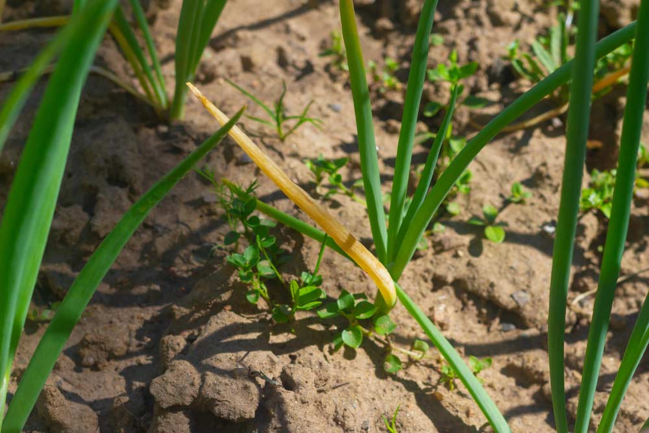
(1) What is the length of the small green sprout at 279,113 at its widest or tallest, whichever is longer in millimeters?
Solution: 61
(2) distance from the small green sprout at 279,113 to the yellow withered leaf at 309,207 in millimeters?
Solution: 131
